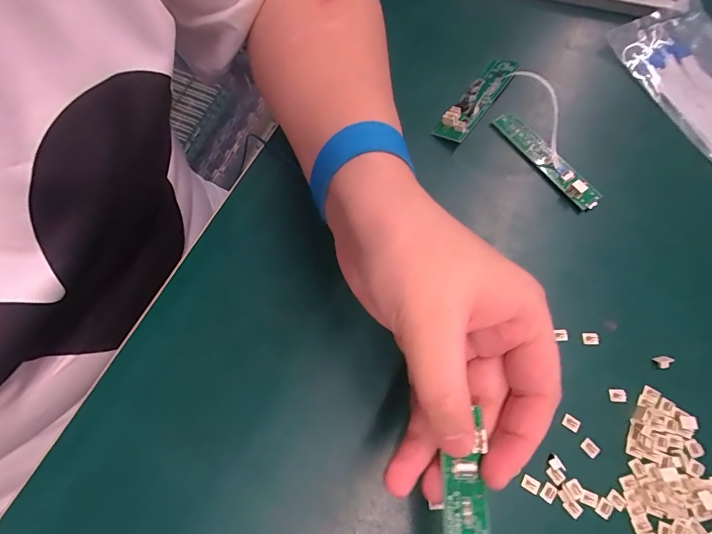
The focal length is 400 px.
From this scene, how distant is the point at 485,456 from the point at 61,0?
0.792 feet

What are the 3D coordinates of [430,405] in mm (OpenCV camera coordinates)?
(26, 48, 141)

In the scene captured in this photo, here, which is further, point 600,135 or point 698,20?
point 698,20

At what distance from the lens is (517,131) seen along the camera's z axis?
10.91 inches

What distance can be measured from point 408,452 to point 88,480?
0.159 meters

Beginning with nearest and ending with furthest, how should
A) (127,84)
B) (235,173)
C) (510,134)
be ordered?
(127,84)
(510,134)
(235,173)

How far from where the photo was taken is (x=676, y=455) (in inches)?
8.40

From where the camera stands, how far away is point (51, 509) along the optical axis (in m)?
0.188

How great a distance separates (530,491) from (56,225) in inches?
10.02

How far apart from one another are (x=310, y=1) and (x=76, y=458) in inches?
10.59

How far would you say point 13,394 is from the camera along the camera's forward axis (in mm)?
220

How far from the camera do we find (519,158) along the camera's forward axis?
276 mm

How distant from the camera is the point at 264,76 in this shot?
0.782ft

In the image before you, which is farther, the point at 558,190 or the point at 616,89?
the point at 616,89

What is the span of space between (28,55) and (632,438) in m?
0.326

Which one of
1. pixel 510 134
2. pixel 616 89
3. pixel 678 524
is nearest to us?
pixel 678 524

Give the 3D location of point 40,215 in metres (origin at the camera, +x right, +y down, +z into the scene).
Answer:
(-0.132, -0.022, 0.164)

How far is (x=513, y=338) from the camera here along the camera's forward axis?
157mm

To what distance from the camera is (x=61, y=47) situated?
156mm

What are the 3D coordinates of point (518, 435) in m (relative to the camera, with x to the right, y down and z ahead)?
(0.061, 0.063, 0.153)

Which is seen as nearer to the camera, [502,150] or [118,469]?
[118,469]

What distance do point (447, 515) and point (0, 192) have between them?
0.700 feet

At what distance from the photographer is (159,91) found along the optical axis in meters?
0.198
